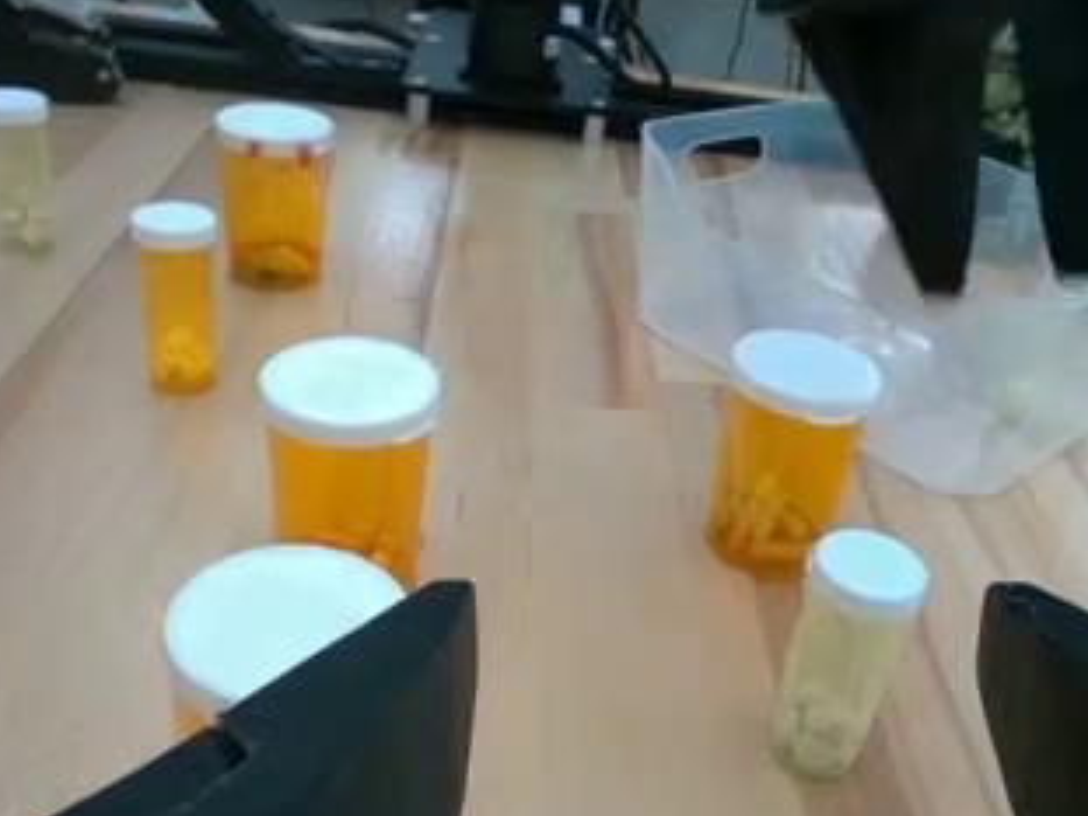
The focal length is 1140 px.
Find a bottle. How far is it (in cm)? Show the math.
Position in the image: (792, 450)
Opposite edges: (778, 571), (811, 335)
Apparent size = sqrt((811 - 778)^2 + (571 - 335)^2) = 238 px
Physical size ≈ 7.5 cm
Distance = focal length * physical size / apparent size = 1140 * 7.5 / 238 = 35.9 cm
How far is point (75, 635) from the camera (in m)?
0.302
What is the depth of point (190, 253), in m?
0.380
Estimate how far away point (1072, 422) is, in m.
0.446
